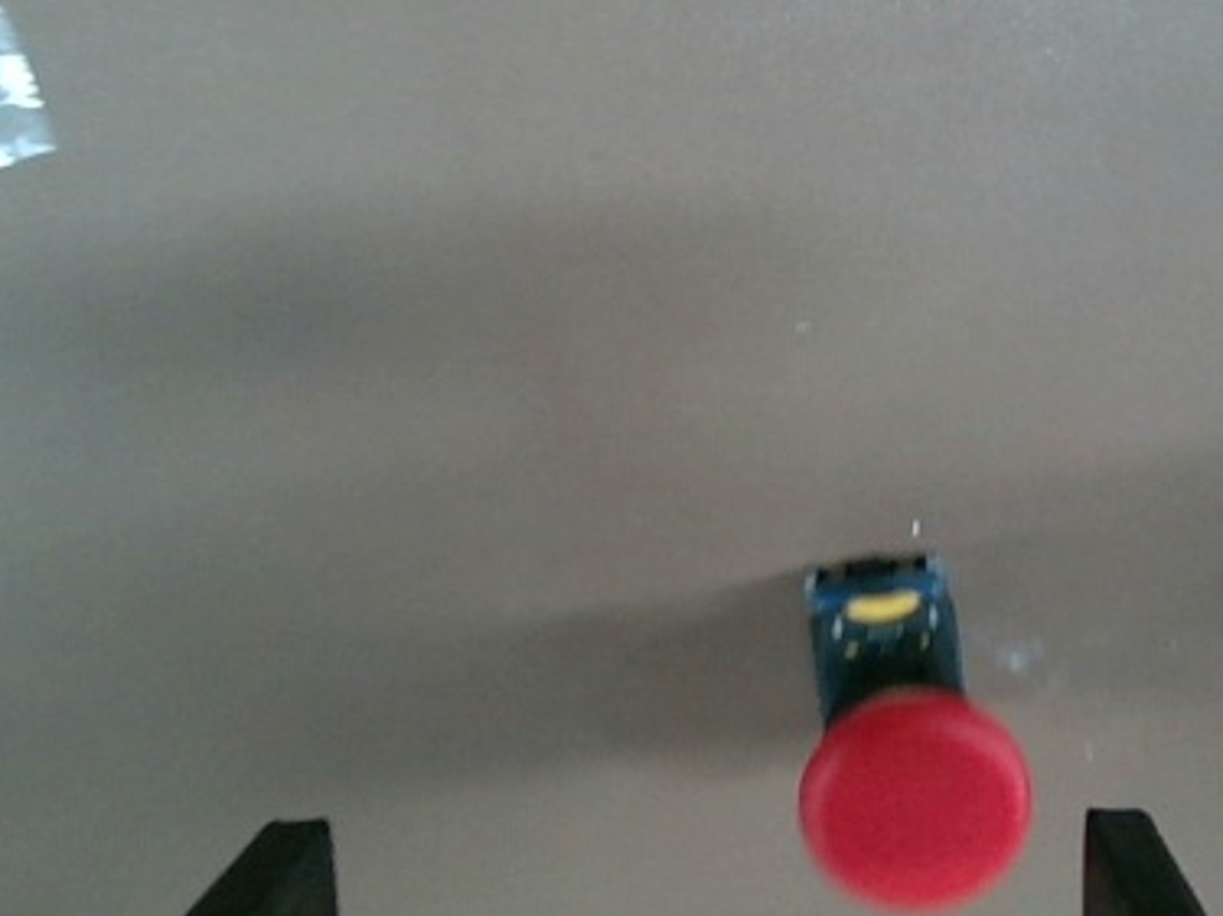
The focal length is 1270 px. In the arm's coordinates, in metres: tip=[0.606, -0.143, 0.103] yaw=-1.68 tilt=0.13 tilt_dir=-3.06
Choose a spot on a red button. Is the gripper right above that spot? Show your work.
Red button: at (911, 790)
Where the gripper would land: (734, 539)
Offset right in the picture ≈ 0.030 m
Offset up in the picture ≈ -0.019 m
Picture right, in the arm's axes = (cos(yaw), sin(yaw)) = (cos(-1.68), sin(-1.68)) = (-0.109, -0.994)
Picture up, in the arm's axes = (-sin(yaw), cos(yaw)) = (0.994, -0.109)
Move = offset right * picture right + offset up * picture up = 0.030 * (-0.109, -0.994) + (-0.019) * (0.994, -0.109) = (-0.022, -0.028) m
New position = tip + move = (0.606, -0.143) + (-0.022, -0.028) = (0.584, -0.171) m
Length of the move = sqrt((-0.022)^2 + (-0.028)^2) = 0.036 m
Lined up (within 0.02 m)? 0.036 >= 0.02, so no
